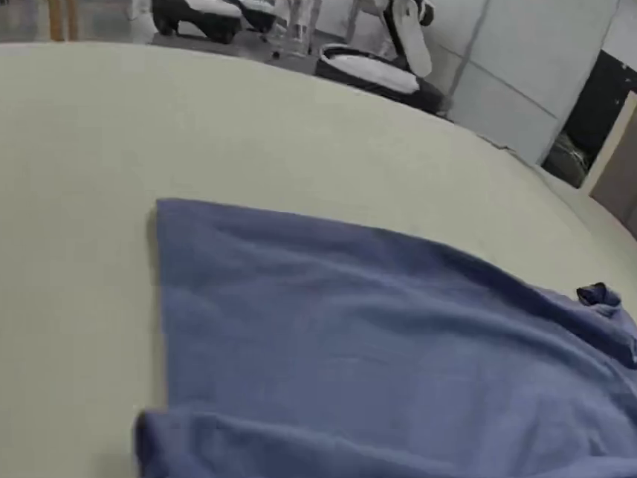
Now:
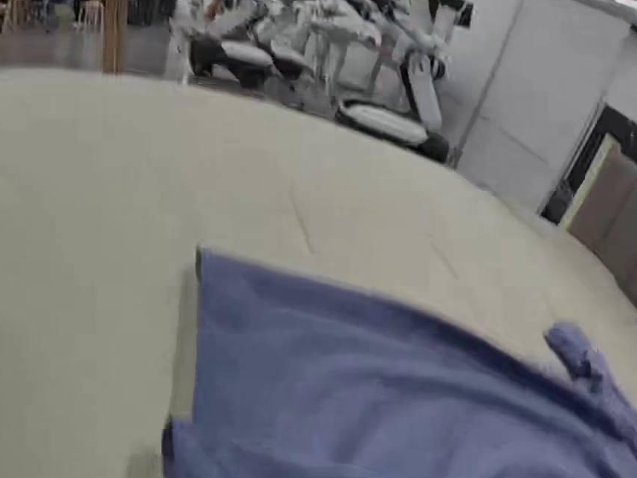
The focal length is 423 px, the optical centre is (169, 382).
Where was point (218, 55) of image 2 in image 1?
[183, 10]
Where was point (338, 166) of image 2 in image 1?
[348, 140]
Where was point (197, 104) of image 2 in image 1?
[161, 61]
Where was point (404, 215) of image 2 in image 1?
[447, 213]
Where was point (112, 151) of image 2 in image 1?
[18, 155]
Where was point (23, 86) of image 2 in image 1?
out of view
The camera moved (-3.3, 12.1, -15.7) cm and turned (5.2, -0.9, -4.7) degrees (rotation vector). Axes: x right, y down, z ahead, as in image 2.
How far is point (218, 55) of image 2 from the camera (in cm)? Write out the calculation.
Same point in image 1: (183, 10)
Lens distortion: too large to triangulate
Estimated depth ≈ 275.5 cm
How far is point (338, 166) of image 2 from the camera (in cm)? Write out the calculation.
Same point in image 1: (348, 140)
Lens distortion: too large to triangulate
Estimated depth ≈ 60.1 cm
